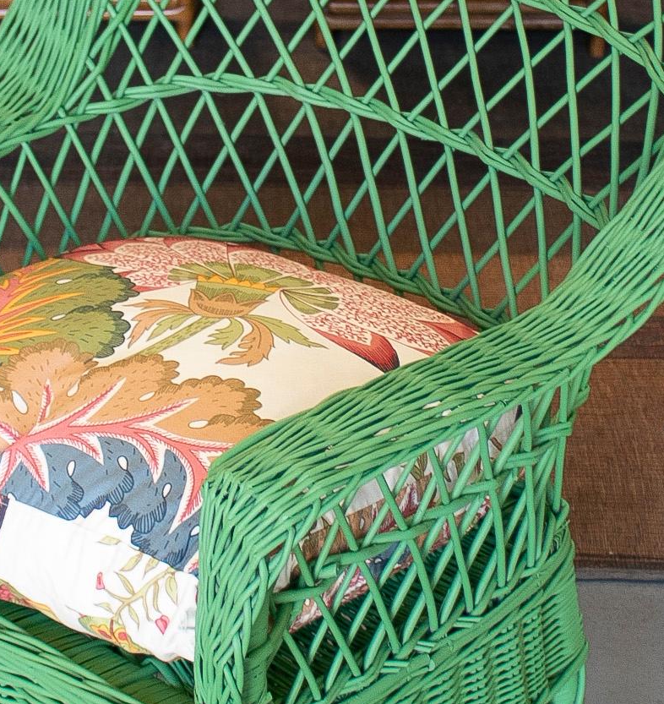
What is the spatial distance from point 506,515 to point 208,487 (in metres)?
0.37

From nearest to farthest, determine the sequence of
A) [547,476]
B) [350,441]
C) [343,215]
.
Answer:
[350,441] → [547,476] → [343,215]

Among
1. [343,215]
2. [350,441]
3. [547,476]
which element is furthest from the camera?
[343,215]

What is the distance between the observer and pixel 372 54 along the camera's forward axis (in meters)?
3.64

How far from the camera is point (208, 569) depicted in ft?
3.92

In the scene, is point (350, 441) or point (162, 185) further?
point (162, 185)

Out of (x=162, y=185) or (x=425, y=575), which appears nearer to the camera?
(x=425, y=575)

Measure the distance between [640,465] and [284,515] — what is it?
1.28 meters

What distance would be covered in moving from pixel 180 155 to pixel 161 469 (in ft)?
2.24

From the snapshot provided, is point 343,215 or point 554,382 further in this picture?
point 343,215

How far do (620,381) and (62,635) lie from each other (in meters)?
1.28

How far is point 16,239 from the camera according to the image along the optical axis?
9.54ft

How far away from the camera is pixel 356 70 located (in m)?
3.60

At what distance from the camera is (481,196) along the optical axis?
3087 mm

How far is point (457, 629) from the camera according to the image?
1.43m

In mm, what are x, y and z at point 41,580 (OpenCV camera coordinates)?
(-210, 165, 1350)

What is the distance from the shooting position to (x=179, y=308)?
1535mm

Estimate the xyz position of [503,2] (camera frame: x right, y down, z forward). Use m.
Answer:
(0.33, -0.68, 3.67)

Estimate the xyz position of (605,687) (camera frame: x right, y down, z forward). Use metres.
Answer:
(0.29, 0.36, 1.99)

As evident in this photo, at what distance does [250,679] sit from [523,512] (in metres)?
0.30

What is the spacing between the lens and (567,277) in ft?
4.53

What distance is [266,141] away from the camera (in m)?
3.21

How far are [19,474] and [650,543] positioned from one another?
3.42 feet
